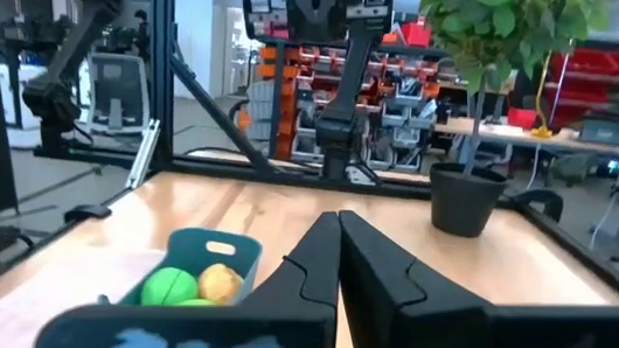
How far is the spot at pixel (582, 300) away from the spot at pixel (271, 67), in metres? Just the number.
2.307
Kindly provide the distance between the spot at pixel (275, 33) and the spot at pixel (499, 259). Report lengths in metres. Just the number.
0.440
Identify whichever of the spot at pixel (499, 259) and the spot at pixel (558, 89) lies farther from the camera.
spot at pixel (558, 89)
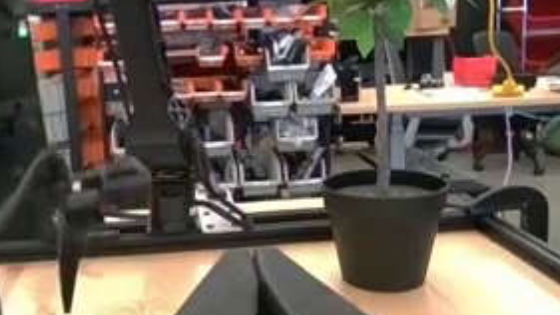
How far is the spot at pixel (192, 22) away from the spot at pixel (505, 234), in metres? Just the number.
1.706
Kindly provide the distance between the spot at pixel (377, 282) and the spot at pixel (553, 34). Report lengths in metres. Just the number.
3.760
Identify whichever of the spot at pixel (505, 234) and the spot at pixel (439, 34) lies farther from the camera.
spot at pixel (439, 34)
